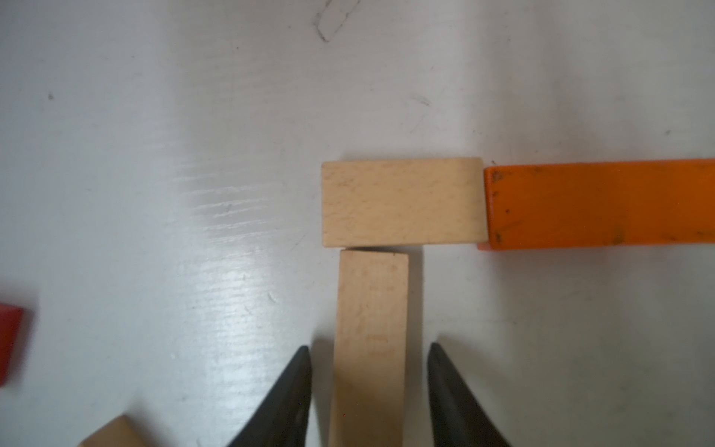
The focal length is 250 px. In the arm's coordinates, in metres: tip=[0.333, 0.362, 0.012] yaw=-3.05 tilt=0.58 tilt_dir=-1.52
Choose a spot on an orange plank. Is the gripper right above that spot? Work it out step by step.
Orange plank: at (595, 205)
Where the gripper would land: (363, 362)
Error right in the image ~ 0.083 m
Error up in the image ~ 0.056 m
Image right, in the arm's axes = (cos(yaw), sin(yaw)) = (cos(-3.05), sin(-3.05)) = (-0.996, -0.091)
Image up, in the arm's axes = (-sin(yaw), cos(yaw)) = (0.091, -0.996)
Move = error right * image right + error up * image up = 0.083 * (-0.996, -0.091) + 0.056 * (0.091, -0.996) = (-0.078, -0.063) m
Goal = tip + move = (0.333, 0.362) + (-0.078, -0.063) = (0.255, 0.299) m
Length of the move = sqrt((-0.078)**2 + (-0.063)**2) = 0.100 m
Lined up (within 0.02 m)? 0.100 >= 0.02, so no
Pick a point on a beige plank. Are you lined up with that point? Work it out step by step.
Beige plank: at (372, 301)
Where the gripper would land: (363, 362)
Error right in the image ~ 0.003 m
Error up in the image ~ 0.023 m
Image right, in the arm's axes = (cos(yaw), sin(yaw)) = (cos(-3.05), sin(-3.05)) = (-0.996, -0.091)
Image up, in the arm's axes = (-sin(yaw), cos(yaw)) = (0.091, -0.996)
Move = error right * image right + error up * image up = 0.003 * (-0.996, -0.091) + 0.023 * (0.091, -0.996) = (-0.001, -0.023) m
Goal = tip + move = (0.333, 0.362) + (-0.001, -0.023) = (0.332, 0.339) m
Length of the move = sqrt((-0.001)**2 + (-0.023)**2) = 0.023 m
Lined up (within 0.02 m)? 0.023 >= 0.02, so no
